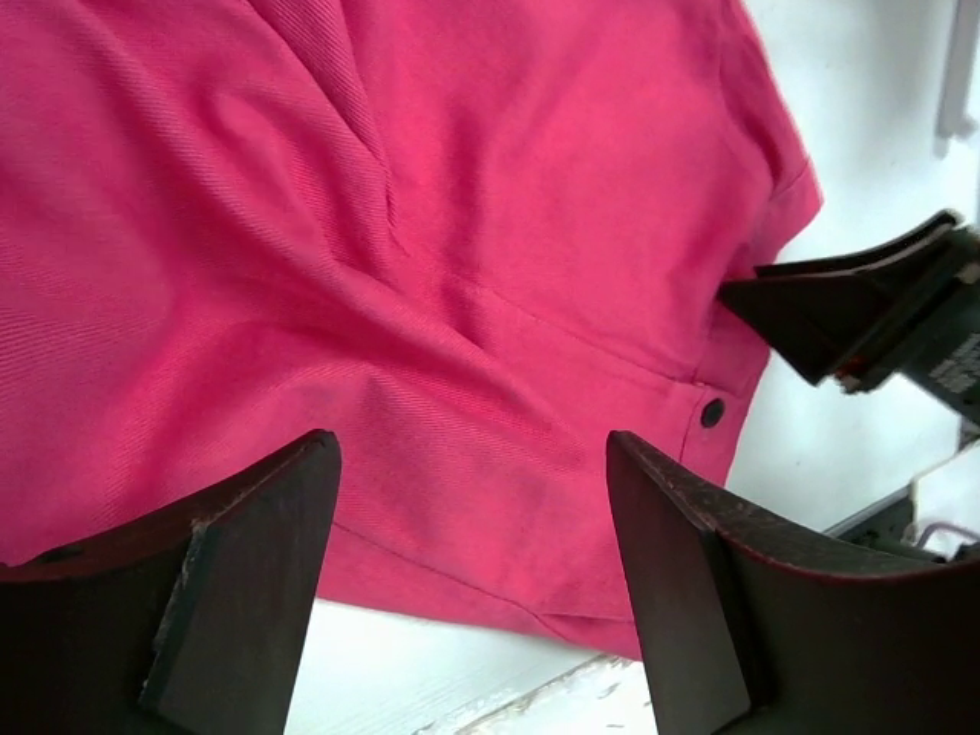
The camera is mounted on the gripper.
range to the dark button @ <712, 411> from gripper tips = 29.1cm
